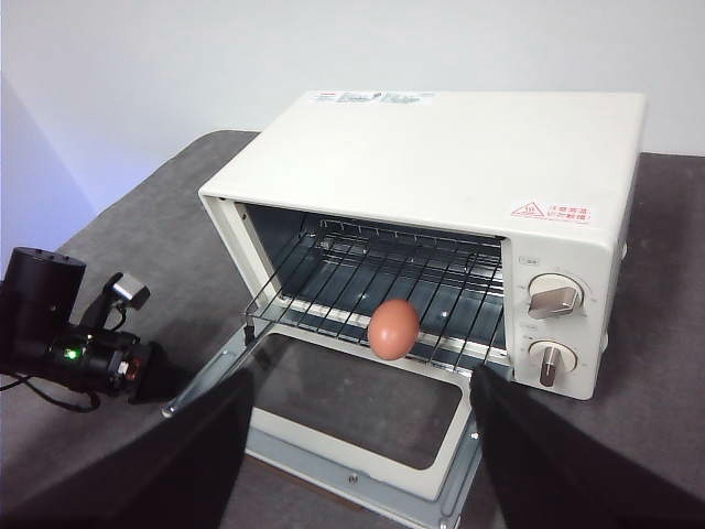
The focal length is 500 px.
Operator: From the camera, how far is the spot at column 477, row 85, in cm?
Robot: 73.6 cm
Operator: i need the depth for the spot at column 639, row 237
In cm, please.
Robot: 58.4 cm
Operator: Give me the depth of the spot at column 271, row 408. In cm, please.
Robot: 51.6 cm
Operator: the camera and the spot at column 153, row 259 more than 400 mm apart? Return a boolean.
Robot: True
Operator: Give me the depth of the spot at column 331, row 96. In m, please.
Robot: 0.558 m
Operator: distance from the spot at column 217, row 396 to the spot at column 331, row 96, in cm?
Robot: 50.2 cm
